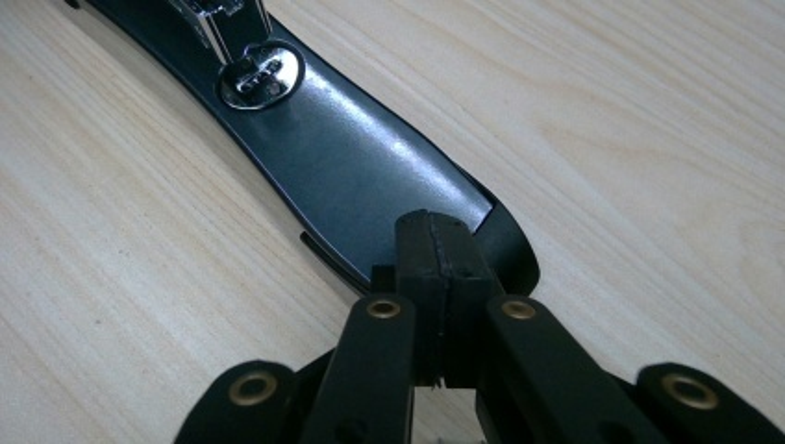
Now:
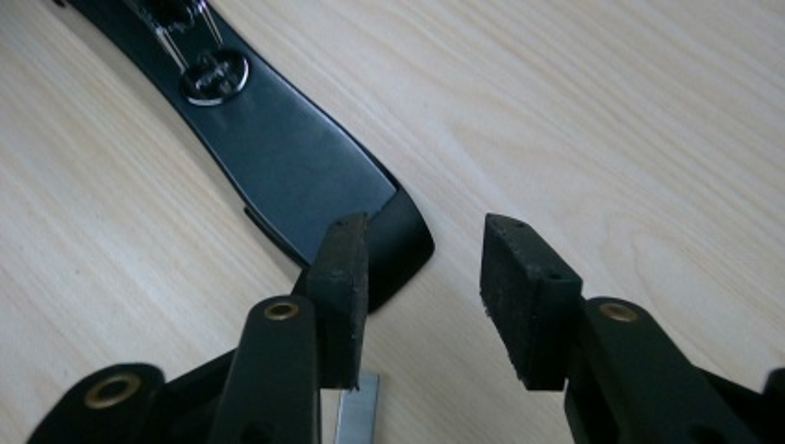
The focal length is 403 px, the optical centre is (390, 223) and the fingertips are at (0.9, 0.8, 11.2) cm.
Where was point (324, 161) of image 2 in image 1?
[402, 175]
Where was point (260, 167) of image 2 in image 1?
[321, 183]
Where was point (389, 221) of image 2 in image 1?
[488, 239]
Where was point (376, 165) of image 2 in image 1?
[465, 176]
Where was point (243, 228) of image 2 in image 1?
[299, 259]
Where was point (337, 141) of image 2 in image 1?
[417, 150]
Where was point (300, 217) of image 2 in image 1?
[376, 243]
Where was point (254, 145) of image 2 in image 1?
[313, 156]
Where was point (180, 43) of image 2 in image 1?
[224, 31]
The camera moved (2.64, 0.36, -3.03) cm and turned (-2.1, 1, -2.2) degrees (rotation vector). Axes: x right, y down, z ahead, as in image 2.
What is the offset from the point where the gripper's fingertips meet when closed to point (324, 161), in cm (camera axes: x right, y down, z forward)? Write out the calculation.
Match in image 1: (402, 175)
Lens distortion: small
Without the rotation = (402, 175) rotated by (2.1, -1, 2.2) degrees = (397, 160)
Shift in x = 397 - 324 = 73 px
Pixels from centre = 397 - 390 = 7 px
Depth = (focal length * move right - pixels from centre * move ahead) / shift = (403 * 2.64 - 7 * (-3.03)) / 73 = (1063.92 - (-21.21)) / 73 = 1085.13 / 73 = 14.9 cm
Right of the camera = (x - centre x) * depth / focal length = (324 - 390) * 14.9 / 403 = -2.4 cm
Down from the camera = (y - centre y) * depth / focal length = (161 - 223) * 14.9 / 403 = -2.3 cm
From the fingertips = (right, down, depth) - fingertips = (-2.4, -2.3, 14.9) - (0.9, 0.8, 11.2) = (-3.3, -3.1, 3.7) cm
Would the fingertips close on that exact spot? no
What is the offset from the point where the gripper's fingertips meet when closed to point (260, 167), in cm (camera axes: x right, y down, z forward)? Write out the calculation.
Match in image 1: (321, 183)
Lens distortion: small
Without the rotation = (321, 183) rotated by (2.1, -1, 2.2) degrees = (315, 165)
Shift in x = 315 - 260 = 55 px
Pixels from centre = 315 - 390 = -75 px
Depth = (focal length * move right - pixels from centre * move ahead) / shift = (403 * 2.64 - (-75) * (-3.03)) / 55 = (1063.92 - 227.25) / 55 = 836.67 / 55 = 15.2 cm
Right of the camera = (x - centre x) * depth / focal length = (260 - 390) * 15.2 / 403 = -4.9 cm
Down from the camera = (y - centre y) * depth / focal length = (167 - 223) * 15.2 / 403 = -2.1 cm
From the fingertips = (right, down, depth) - fingertips = (-4.9, -2.1, 15.2) - (0.9, 0.8, 11.2) = (-5.8, -2.9, 4.0) cm
Would the fingertips close on that exact spot? no
